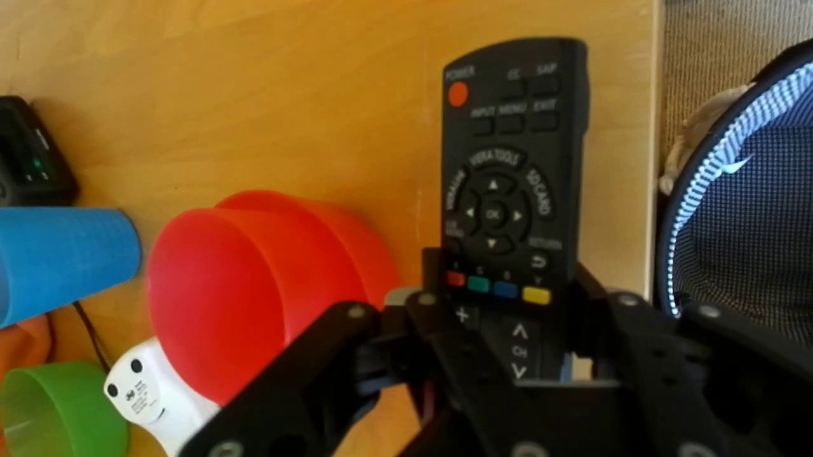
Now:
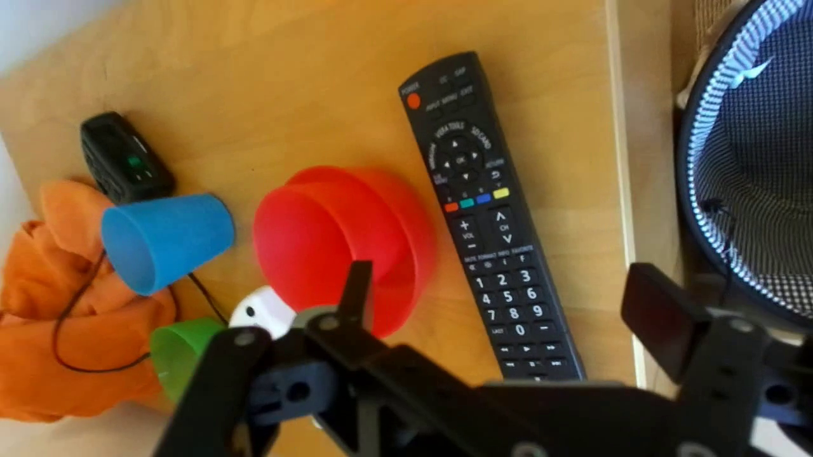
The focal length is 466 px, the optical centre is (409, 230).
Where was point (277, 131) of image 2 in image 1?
[215, 144]
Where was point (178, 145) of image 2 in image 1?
[92, 146]
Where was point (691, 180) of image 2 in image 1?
[670, 270]
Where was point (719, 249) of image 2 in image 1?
hidden
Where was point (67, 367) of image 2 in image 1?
out of view
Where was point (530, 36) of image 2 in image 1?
hidden
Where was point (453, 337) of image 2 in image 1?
[402, 434]
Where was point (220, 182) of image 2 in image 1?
[135, 198]
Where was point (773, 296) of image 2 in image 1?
hidden
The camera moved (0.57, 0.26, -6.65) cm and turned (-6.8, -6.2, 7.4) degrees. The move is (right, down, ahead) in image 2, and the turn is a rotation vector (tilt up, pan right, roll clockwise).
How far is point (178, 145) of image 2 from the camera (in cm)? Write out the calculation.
Match in image 1: (92, 146)
Lens distortion: small
Without the rotation = (92, 146) rotated by (6.8, 6.2, -7.4) degrees = (144, 132)
Parallax in x = 144 − 178 = -34 px
Pixels from centre = 144 − 409 = -265 px
Depth = (focal length × move right − pixels from centre × move ahead) ÷ parallax = (466 × 0.57 − (-265) × (-6.65)) ÷ (-34) = (265.62 − 1762.25) ÷ (-34) = -1496.63 ÷ (-34) = 44.0 cm
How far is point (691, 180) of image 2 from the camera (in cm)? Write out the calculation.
Match in image 1: (670, 270)
Lens distortion: small
Without the rotation = (670, 270) rotated by (6.8, 6.2, -7.4) degrees = (741, 176)
Parallax in x = 741 − 691 = 50 px
Pixels from centre = 741 − 409 = 332 px
Depth = (focal length × move right − pixels from centre × move ahead) ÷ parallax = (466 × 0.57 − 332 × (-6.65)) ÷ 50 = (265.62 − (-2207.8)) ÷ 50 = 2473.42 ÷ 50 = 49.5 cm
